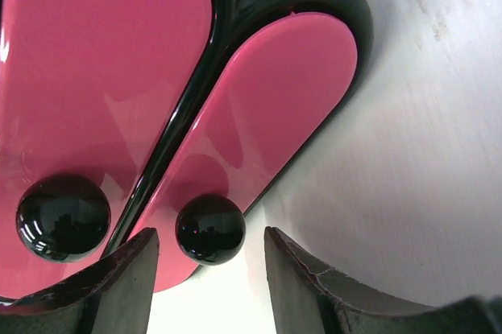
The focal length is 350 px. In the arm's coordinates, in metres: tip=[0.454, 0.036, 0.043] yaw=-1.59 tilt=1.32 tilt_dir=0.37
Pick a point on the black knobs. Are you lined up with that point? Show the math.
Black knobs: at (211, 229)
Spot straight below the gripper: (208, 233)
Error right in the image ~ 0.008 m
Error up in the image ~ 0.000 m
Image right, in the arm's axes = (cos(yaw), sin(yaw)) = (cos(-1.59), sin(-1.59)) = (-0.019, -1.000)
Image up, in the arm's axes = (-sin(yaw), cos(yaw)) = (1.000, -0.019)
Move = error right * image right + error up * image up = 0.008 * (-0.019, -1.000) + 0.000 * (1.000, -0.019) = (0.000, -0.008) m
New position = tip + move = (0.454, 0.036) + (0.000, -0.008) = (0.454, 0.028) m
Distance to move = sqrt(0.000**2 + (-0.008)**2) = 0.008 m
Lined up (within 0.02 m)? 0.008 < 0.02, so yes
